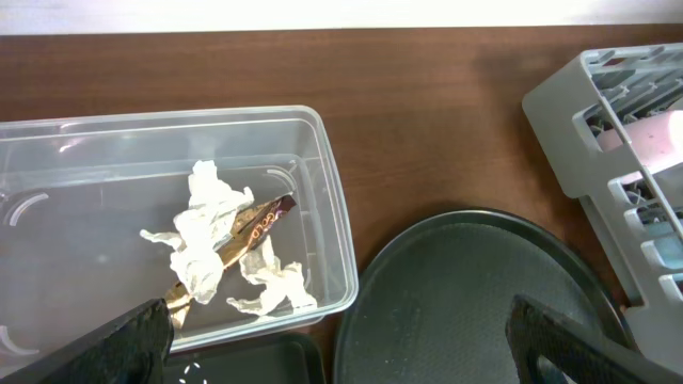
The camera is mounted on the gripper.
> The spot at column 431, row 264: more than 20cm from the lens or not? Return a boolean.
true
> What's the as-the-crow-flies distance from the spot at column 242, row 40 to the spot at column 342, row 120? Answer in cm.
approx. 17.7cm
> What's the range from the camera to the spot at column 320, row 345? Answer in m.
approx. 0.354m
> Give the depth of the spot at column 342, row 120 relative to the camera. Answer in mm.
approx. 458mm
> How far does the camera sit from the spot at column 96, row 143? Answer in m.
approx. 0.311m
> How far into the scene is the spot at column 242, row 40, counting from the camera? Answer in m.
approx. 0.471m
